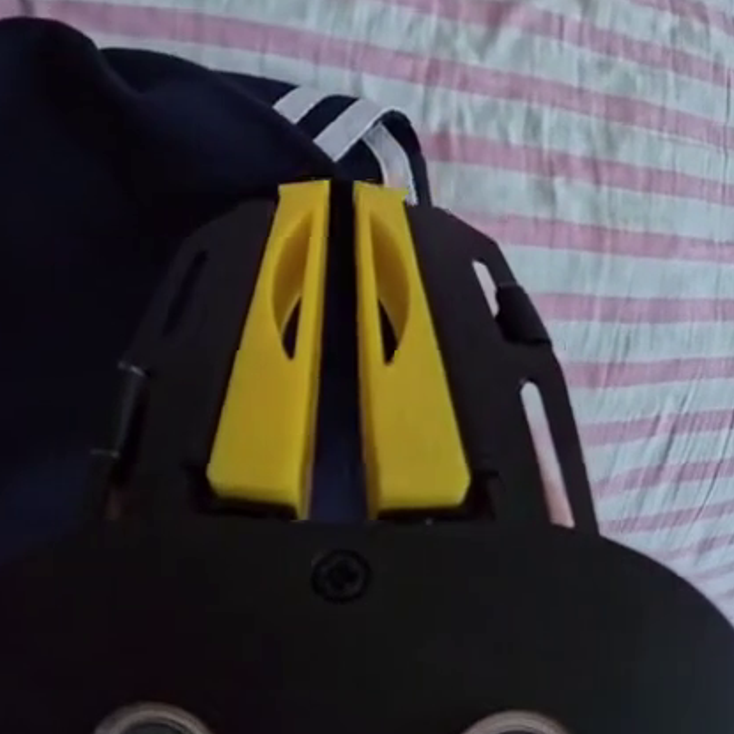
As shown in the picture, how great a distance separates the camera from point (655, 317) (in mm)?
286

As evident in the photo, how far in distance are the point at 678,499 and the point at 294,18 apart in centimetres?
41.7

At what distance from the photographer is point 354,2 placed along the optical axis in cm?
19.8

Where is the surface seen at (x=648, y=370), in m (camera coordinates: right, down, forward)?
(0.180, 0.013, 0.298)

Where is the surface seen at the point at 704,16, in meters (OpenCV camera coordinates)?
(0.232, -0.206, 0.224)

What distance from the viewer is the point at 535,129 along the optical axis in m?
0.237

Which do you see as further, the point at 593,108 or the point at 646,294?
the point at 646,294

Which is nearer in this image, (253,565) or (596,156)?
(253,565)

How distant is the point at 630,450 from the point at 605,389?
56 mm

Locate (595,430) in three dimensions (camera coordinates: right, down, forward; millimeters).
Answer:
(143, 47, 305)

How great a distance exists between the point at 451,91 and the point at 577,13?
0.095 m

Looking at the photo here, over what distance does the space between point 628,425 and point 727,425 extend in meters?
0.103

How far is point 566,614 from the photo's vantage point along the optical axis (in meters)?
0.054

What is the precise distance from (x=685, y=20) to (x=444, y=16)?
0.172 m

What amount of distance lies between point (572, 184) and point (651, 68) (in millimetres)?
96

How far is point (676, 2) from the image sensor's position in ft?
0.718

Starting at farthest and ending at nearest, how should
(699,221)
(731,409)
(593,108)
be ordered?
(731,409) → (699,221) → (593,108)

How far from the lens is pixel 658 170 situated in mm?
255

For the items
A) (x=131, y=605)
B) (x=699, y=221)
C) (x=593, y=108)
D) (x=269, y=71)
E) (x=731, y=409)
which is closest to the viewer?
(x=131, y=605)

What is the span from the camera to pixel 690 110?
24.6cm

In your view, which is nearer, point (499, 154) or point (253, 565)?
point (253, 565)

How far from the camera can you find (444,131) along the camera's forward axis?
23.0 cm

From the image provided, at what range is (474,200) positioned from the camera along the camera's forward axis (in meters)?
0.243
